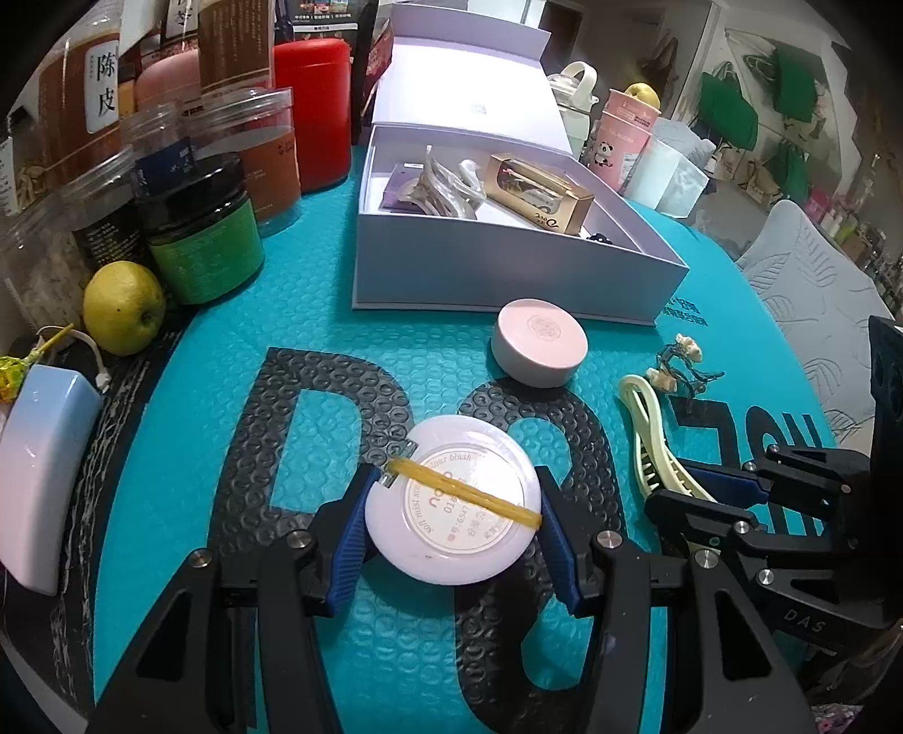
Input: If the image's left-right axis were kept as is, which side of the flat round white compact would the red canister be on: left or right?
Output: left
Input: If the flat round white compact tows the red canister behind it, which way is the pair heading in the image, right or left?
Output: right
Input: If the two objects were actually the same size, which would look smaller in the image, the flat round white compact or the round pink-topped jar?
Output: the round pink-topped jar
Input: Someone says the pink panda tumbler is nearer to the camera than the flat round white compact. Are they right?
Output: no
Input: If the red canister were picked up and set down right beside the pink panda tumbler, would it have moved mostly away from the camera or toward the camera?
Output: away from the camera
